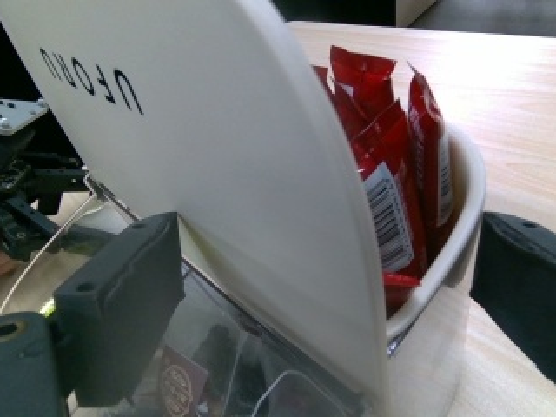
Query: Kindly provide the distance between pixel (231,341) and pixel (501,360). I need it in m.
Result: 0.147m
Query: Where along the depth axis is pixel (459,325), counting from the camera, in m?
Result: 0.132m
Query: distance camera pixel (46,157)
I need it in m.
Result: 0.334m
Query: what depth is pixel (551,134) at
I need it in m.
Result: 0.270m
Query: What distance is there between pixel (221,386) and pixel (551,134), in m?
Result: 0.292m
Query: How far into the scene is pixel (221,386), counting from the camera, in m?
Result: 0.111m
Query: Q: distance between pixel (46,157) and pixel (459,325), in m?
Result: 0.345m
